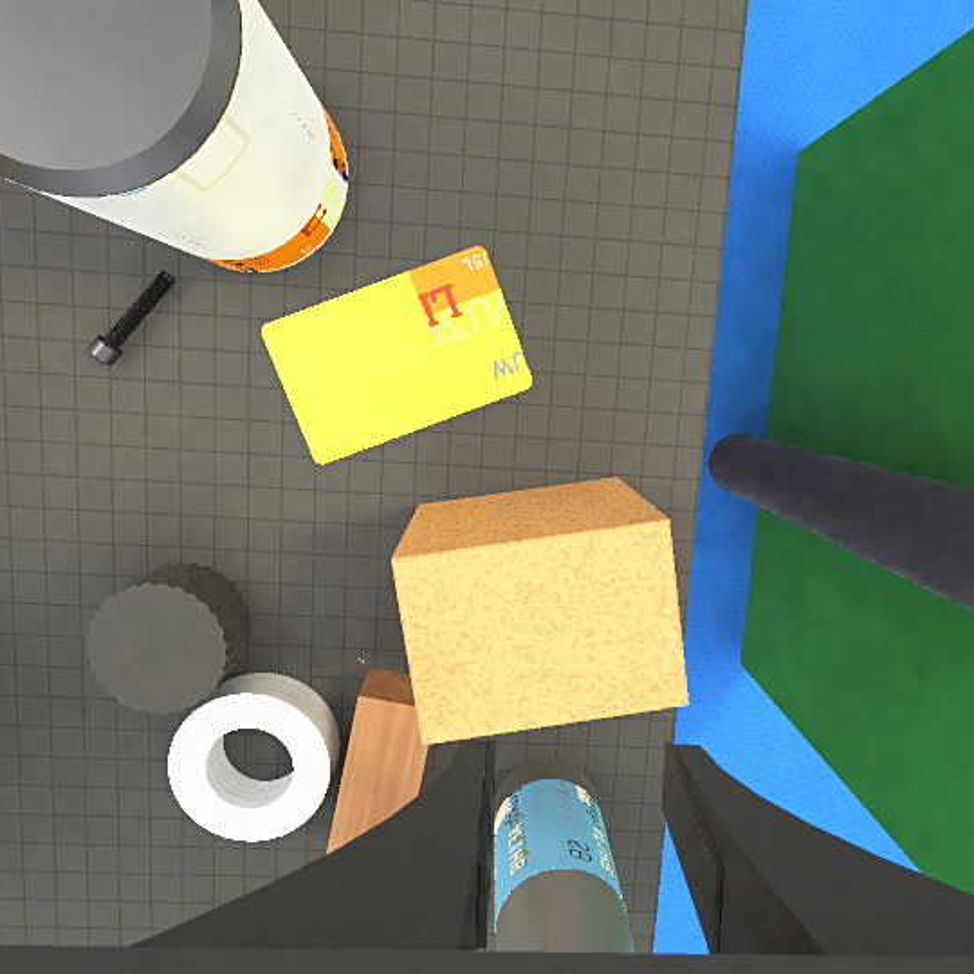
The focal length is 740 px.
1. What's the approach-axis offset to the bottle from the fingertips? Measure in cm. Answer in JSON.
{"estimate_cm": 11.3}
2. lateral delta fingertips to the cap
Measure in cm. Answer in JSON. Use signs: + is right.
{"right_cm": -12.9}
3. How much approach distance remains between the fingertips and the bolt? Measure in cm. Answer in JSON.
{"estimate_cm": 16.3}
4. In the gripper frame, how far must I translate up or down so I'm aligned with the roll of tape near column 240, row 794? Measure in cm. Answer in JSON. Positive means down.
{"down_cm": 9.7}
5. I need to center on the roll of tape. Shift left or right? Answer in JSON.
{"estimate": "left"}
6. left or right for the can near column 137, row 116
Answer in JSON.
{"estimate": "left"}
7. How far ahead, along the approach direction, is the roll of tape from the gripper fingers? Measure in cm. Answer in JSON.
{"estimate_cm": 16.2}
